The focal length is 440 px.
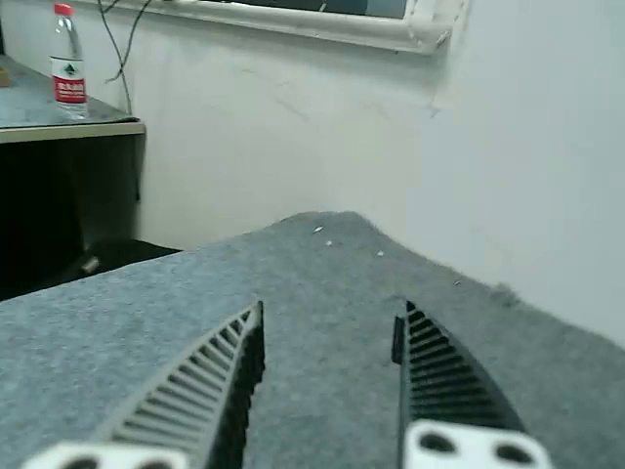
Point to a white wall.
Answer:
(294, 128)

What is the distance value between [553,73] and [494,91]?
5.6cm

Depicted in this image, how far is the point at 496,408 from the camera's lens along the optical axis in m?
0.083

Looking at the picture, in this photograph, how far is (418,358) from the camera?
0.099 meters

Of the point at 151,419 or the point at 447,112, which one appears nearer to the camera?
the point at 151,419

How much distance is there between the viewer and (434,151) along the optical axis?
0.519 meters

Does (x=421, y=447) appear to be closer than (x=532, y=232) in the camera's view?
Yes

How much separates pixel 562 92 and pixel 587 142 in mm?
52

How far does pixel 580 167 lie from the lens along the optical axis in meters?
0.418

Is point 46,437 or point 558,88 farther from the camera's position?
point 558,88

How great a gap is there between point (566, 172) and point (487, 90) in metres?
0.116

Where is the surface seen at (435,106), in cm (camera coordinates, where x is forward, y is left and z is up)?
(51.0, -14.7, 14.6)

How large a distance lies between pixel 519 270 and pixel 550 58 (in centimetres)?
21.2

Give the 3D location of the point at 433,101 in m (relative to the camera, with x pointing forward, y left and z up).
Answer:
(0.512, -0.145, 0.152)

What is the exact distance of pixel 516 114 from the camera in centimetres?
45.1

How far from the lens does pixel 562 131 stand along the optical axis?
16.74 inches

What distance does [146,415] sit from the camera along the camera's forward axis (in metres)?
0.082

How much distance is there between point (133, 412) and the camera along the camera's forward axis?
0.082m

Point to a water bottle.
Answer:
[64, 54]
